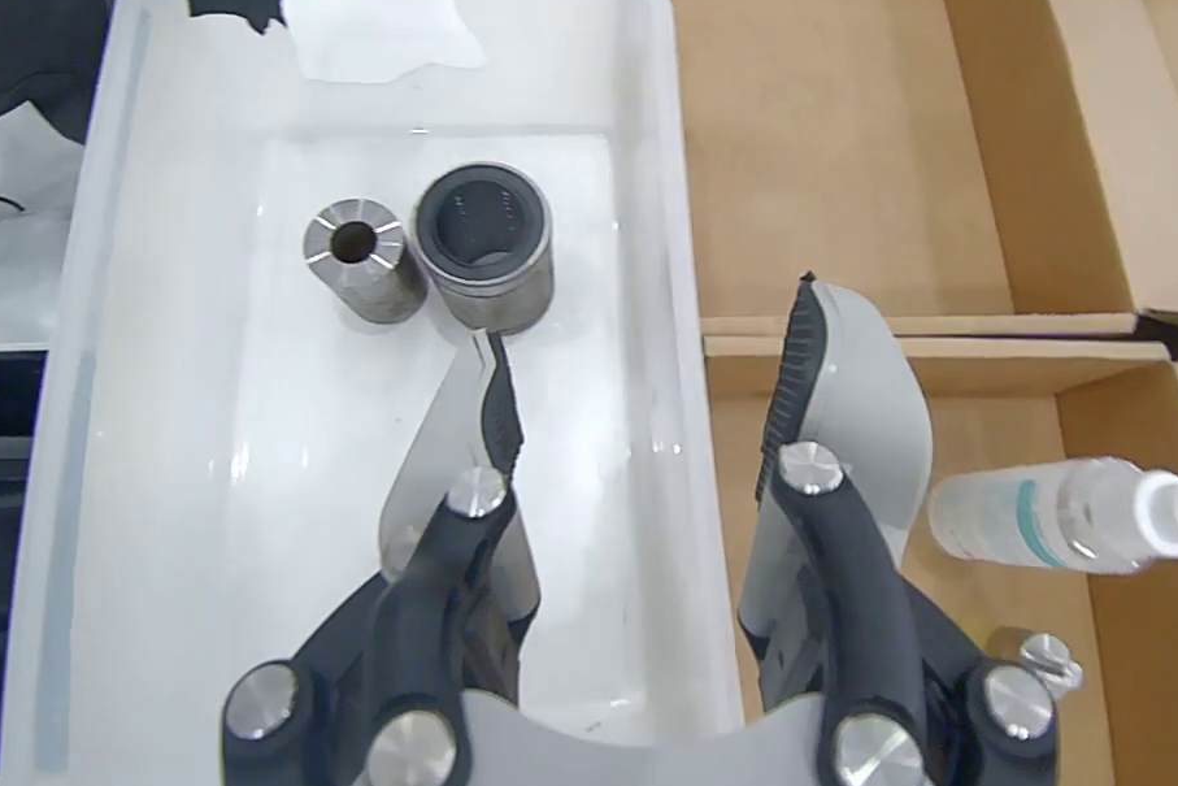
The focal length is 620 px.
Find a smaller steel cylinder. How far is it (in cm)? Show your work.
Position in the image: (360, 265)
Endpoints: (320, 210), (418, 309)
Size in the image = √((418 - 320)² + (309 - 210)²) = 139 px
Physical size ≈ 5.7 cm
Distance = focal length × physical size / size in the image = 620 × 5.7 / 139 = 25.4 cm
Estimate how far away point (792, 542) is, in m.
0.084
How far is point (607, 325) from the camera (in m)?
0.299
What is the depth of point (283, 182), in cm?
29.6
